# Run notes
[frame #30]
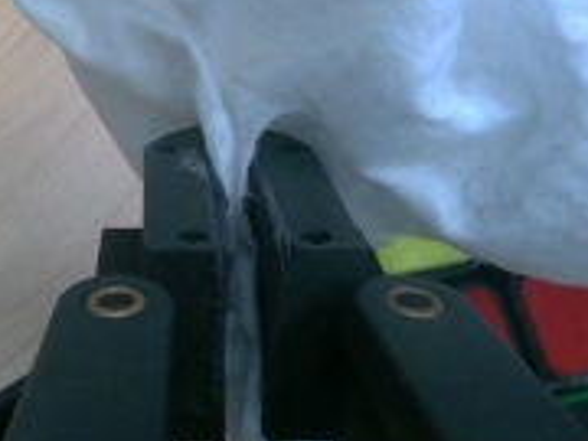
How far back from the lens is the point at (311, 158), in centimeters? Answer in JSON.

{"result_cm": 9.6}

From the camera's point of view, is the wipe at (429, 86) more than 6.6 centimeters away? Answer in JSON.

{"result": true}

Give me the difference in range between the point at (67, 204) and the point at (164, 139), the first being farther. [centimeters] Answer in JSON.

{"result_cm": 8.0}

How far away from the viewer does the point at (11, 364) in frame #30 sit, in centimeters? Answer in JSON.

{"result_cm": 16.2}

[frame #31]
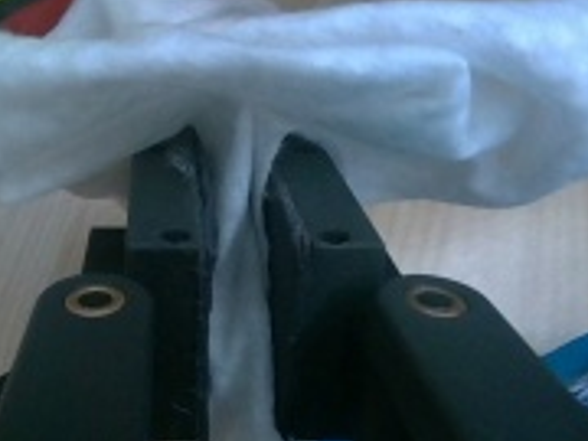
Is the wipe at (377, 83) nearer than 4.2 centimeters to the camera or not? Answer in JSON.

{"result": false}

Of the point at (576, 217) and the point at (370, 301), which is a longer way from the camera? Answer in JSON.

{"result": "point at (576, 217)"}

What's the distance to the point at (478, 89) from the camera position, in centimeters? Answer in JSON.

{"result_cm": 9.3}

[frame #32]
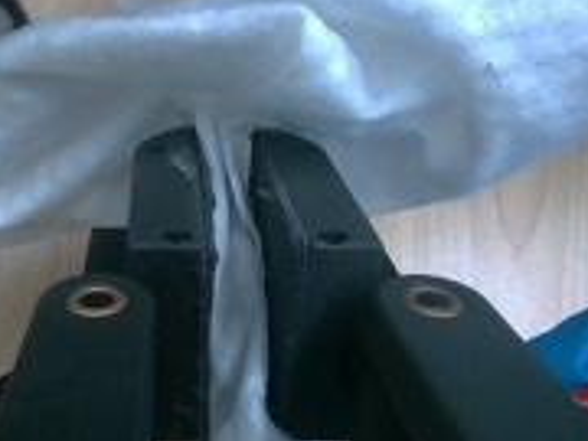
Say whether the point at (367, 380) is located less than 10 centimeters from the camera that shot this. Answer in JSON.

{"result": true}

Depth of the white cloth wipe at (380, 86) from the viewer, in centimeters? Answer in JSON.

{"result_cm": 9.5}

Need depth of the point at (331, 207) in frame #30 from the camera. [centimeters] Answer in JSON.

{"result_cm": 8.5}

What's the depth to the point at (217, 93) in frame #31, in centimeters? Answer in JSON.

{"result_cm": 8.9}

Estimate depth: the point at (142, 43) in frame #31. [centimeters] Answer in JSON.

{"result_cm": 8.4}

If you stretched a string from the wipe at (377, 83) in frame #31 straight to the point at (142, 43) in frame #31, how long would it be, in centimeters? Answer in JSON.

{"result_cm": 2.9}

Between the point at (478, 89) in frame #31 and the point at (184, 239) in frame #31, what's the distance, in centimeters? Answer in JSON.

{"result_cm": 4.2}

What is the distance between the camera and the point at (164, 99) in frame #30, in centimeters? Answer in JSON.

{"result_cm": 9.9}

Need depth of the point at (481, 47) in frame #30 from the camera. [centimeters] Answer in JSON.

{"result_cm": 8.5}

